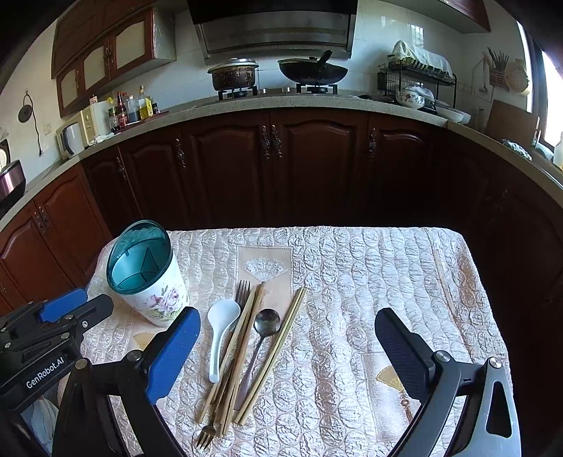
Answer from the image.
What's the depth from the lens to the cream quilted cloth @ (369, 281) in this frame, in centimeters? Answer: 35.7 cm.
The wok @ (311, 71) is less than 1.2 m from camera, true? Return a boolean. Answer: True
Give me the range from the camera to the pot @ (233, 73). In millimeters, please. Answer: 734 mm.
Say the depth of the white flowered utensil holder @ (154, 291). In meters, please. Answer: 0.255 m.
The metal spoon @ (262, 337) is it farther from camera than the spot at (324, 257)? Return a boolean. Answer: False
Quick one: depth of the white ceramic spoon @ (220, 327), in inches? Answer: 12.4 in.
